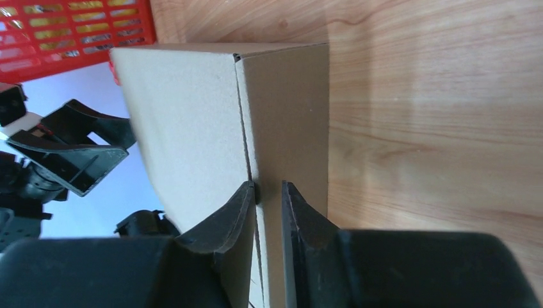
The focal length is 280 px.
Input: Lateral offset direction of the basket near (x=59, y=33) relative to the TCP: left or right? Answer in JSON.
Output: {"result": "left"}
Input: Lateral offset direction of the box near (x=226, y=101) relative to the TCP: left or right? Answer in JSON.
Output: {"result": "left"}
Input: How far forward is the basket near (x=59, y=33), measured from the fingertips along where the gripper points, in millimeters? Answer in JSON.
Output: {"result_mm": 286}
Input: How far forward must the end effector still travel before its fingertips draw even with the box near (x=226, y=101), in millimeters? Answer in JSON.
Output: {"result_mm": 25}
